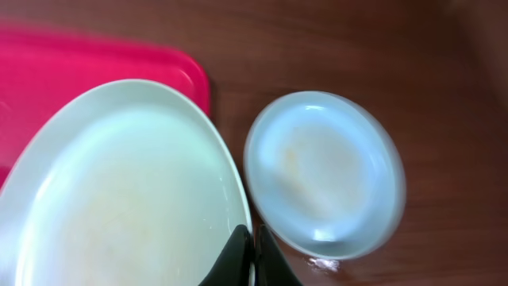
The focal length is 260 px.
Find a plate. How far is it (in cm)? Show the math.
Pixel: (325, 171)
Opposite edges: (283, 97), (365, 254)
Size in the image = √((365 − 283)² + (254 − 97)²) = 177 px
True size ≈ 19.6 cm
Depth = focal length × true size / size in the image = 260 × 19.6 / 177 = 28.8 cm
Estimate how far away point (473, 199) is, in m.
0.338
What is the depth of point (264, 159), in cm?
28.8
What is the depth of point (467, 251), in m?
0.306
